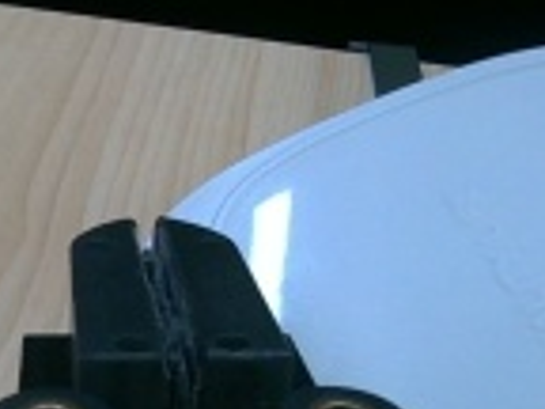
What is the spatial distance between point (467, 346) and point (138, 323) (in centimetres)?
4.4

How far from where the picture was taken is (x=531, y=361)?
4.18 inches

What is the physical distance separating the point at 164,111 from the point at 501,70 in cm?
22.1

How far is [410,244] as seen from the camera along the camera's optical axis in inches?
4.64

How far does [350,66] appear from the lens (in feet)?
1.264

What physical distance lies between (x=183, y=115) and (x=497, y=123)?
226mm

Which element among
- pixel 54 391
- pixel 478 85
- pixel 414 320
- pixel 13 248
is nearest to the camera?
pixel 54 391

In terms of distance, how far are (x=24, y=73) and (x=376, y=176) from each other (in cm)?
25.8

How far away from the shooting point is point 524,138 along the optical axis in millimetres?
124

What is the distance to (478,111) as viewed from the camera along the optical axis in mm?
129

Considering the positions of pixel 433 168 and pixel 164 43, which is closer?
pixel 433 168

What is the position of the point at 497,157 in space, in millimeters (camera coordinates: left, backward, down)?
(-30, -123, -6)

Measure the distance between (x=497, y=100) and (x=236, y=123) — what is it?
218 millimetres

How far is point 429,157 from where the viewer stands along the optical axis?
0.412ft

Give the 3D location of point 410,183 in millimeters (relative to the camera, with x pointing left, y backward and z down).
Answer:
(-19, -124, -3)

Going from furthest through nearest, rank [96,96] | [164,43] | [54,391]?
1. [164,43]
2. [96,96]
3. [54,391]

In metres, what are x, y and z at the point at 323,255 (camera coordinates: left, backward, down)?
(-0.007, -0.119, 0.007)

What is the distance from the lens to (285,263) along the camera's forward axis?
0.394ft

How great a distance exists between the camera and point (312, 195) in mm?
124

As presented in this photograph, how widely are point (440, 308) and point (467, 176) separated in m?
0.021

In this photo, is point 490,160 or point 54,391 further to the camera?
point 490,160

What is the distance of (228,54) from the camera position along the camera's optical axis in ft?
1.241
